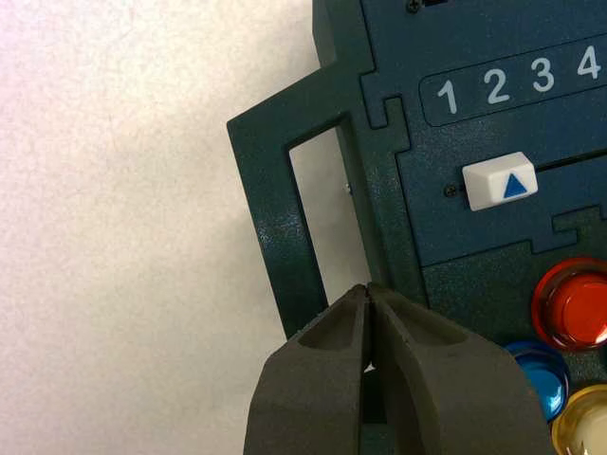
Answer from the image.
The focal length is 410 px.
<question>Tell me the width of the white slider in the real world.</question>
<answer>About 20 mm</answer>
